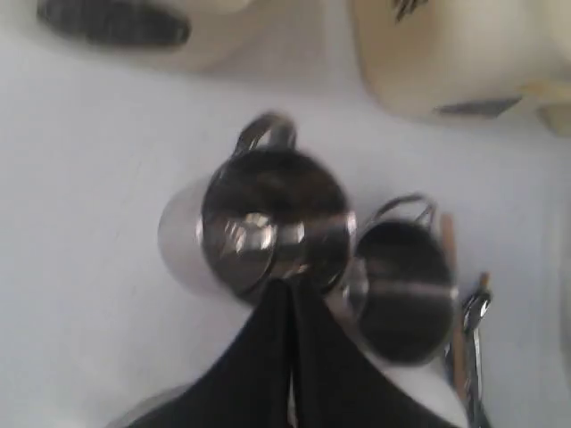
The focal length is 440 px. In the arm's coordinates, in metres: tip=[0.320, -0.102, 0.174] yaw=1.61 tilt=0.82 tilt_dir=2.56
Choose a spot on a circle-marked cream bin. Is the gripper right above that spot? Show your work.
Circle-marked cream bin: pixel (179, 35)
Spot straight below the gripper: (141, 315)
Gap right in the picture ≈ -0.009 m, ignoring height (the point only appears right of the landing spot because of the viewpoint)
Gap up in the picture ≈ 0.139 m
Picture right, in the arm's axes = (cos(yaw), sin(yaw)) = (cos(1.61), sin(1.61)) = (-0.039, 0.999)
Picture up, in the arm's axes = (-sin(yaw), cos(yaw)) = (-0.999, -0.039)
Move = gap right × picture right + gap up × picture up = -0.009 × (-0.039, 0.999) + 0.139 × (-0.999, -0.039) = (-0.139, -0.014) m
Target = tip + move = (0.320, -0.102) + (-0.139, -0.014) = (0.181, -0.116) m
Distance to move = √((-0.139)² + (-0.014)²) = 0.140 m
Lined up (within 0.02 m)? 0.140 ≥ 0.02, so no
